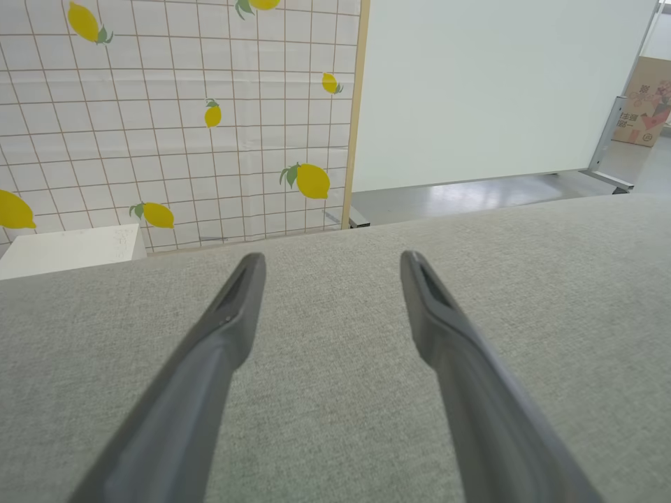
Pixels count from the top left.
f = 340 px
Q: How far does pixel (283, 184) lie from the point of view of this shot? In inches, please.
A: 29.2
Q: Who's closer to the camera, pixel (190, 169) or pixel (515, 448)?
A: pixel (515, 448)
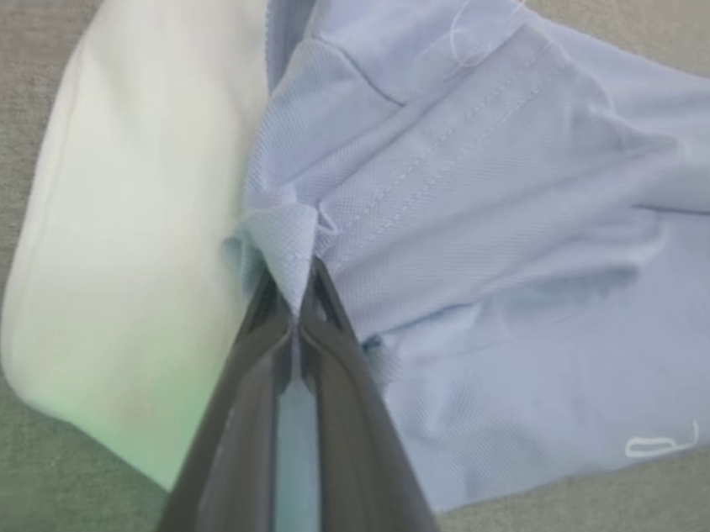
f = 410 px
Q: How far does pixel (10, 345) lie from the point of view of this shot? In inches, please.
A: 3.4
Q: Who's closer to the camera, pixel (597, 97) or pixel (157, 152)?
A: pixel (157, 152)
